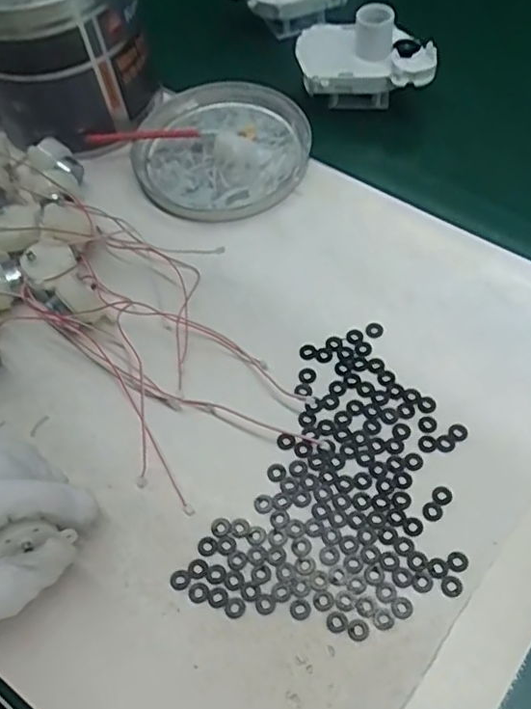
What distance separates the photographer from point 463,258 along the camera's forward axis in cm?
38.9

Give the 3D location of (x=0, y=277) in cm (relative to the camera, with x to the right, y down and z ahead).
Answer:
(-16.7, -4.2, 38.1)

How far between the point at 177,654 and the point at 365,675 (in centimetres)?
9.3

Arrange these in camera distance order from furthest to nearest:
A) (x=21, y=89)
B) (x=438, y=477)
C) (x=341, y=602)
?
(x=21, y=89), (x=438, y=477), (x=341, y=602)

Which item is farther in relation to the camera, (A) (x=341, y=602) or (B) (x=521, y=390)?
(B) (x=521, y=390)

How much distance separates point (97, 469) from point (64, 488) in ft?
0.125

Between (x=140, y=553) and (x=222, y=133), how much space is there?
0.317 meters

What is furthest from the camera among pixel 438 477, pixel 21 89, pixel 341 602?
pixel 21 89

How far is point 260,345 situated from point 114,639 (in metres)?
0.190

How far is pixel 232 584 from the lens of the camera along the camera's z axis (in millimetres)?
278

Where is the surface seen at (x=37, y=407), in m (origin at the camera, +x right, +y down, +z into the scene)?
(-0.138, 0.037, 0.351)

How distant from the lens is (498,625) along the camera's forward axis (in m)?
0.254

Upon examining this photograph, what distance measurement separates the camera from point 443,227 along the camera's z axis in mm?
410

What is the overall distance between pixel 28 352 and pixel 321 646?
0.257m

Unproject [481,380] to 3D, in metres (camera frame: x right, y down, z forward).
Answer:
(0.130, 0.020, 0.334)

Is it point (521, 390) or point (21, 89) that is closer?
point (521, 390)

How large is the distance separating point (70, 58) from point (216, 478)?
30.5 cm

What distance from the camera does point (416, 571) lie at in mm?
272

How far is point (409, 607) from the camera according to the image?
26.2 centimetres

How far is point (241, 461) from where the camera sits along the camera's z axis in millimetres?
317

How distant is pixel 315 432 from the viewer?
0.323 meters

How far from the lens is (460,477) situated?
0.299 metres
